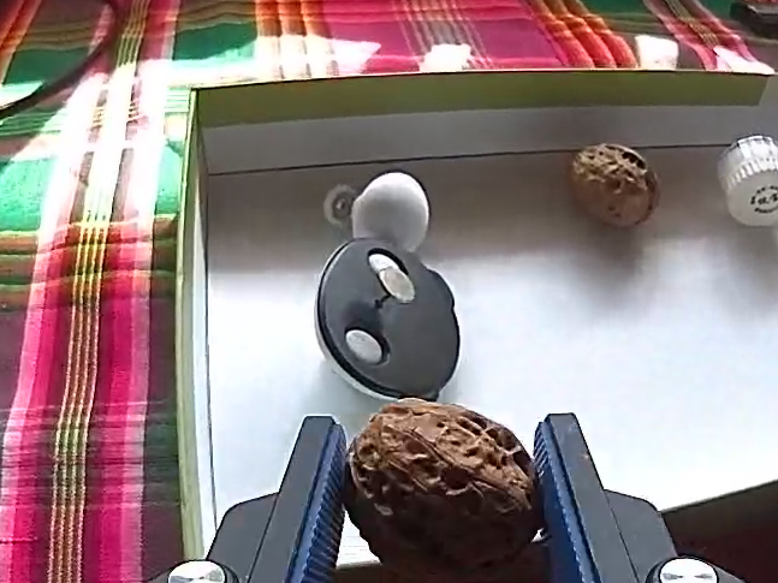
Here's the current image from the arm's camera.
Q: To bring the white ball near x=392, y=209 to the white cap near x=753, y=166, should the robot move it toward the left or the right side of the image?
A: right
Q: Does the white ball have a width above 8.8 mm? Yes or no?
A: yes
